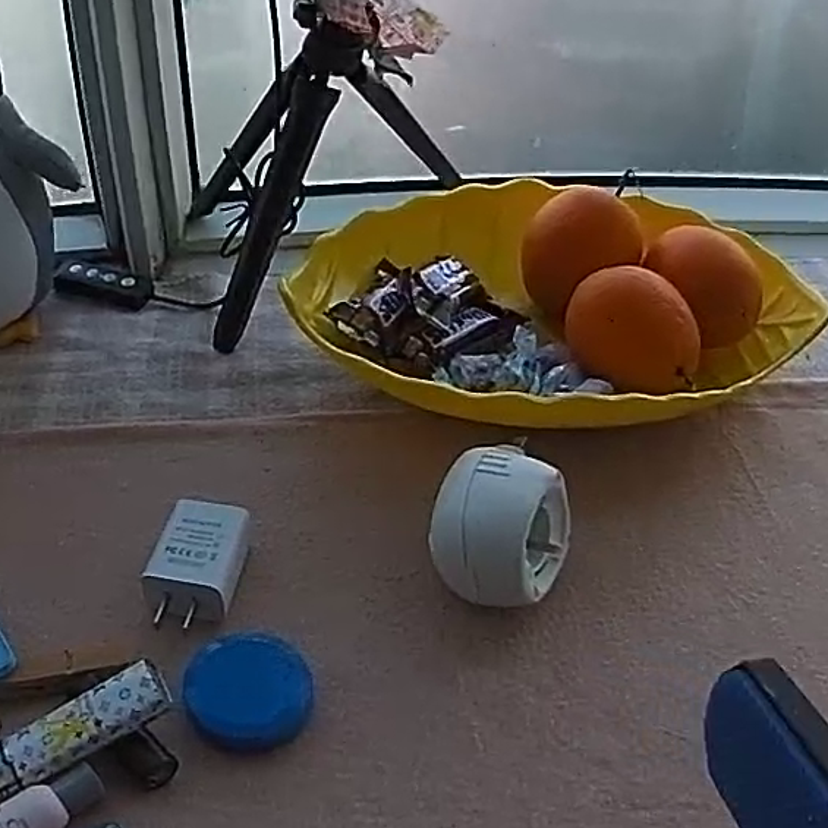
If the image is given a quarter turn counterclockwise, would the blue round lid end up above or below the patterned tube?
A) below
B) above
B)
Does a band rising from the image's bottom edge touch the white charger before it touches the blue round lid?
A) yes
B) no
B)
If you cut out the blue round lid and the patterned tube and pasted them in a row reversing their left-to-right order, which would be leftmost, the blue round lid or the patterned tube?
A) the blue round lid
B) the patterned tube
A)
Would a gripper entering from the left border of the photo reach the white charger sooner than one entering from the right border?
A) yes
B) no
A)
Scanning sideways across the image, starting from which edge, left or right, would the white charger turn up later?
A) right
B) left
A)
